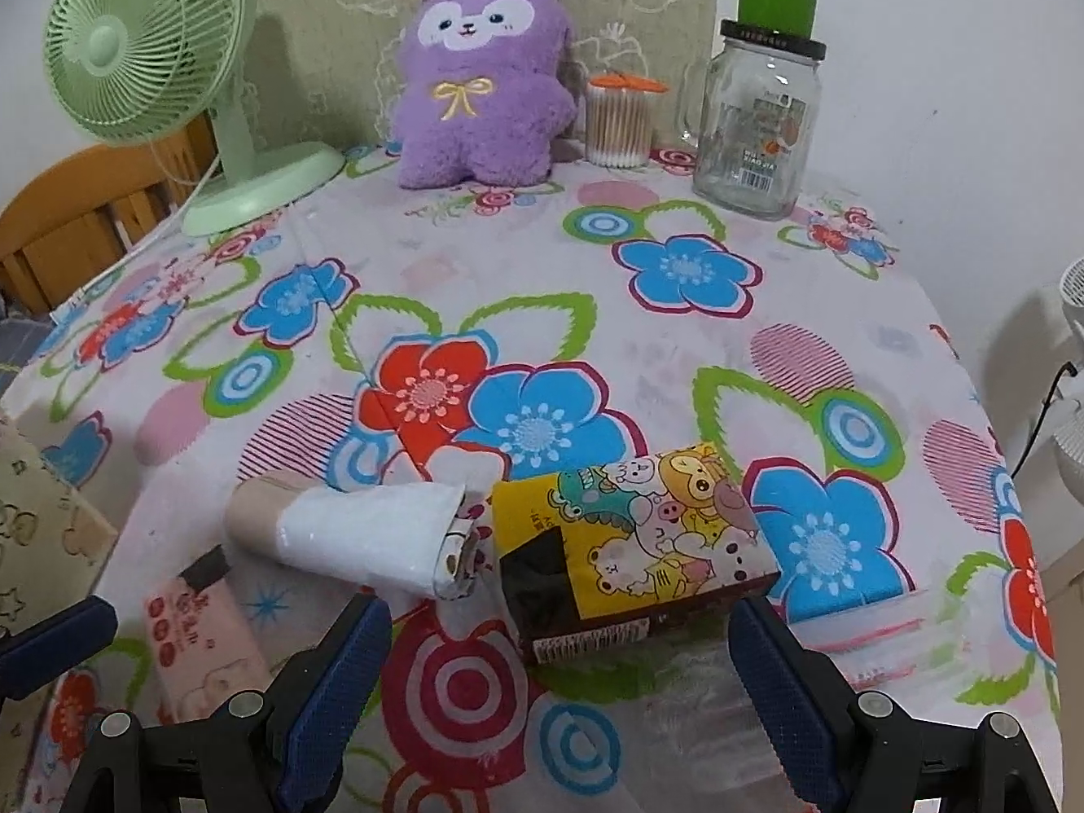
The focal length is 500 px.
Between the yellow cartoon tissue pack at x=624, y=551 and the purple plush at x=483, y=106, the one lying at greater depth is the purple plush.
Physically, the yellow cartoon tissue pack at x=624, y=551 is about 71 millimeters in length.
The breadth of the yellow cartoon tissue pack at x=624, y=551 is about 49 millimeters.
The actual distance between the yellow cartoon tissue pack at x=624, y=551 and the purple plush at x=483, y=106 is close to 319 millimeters.
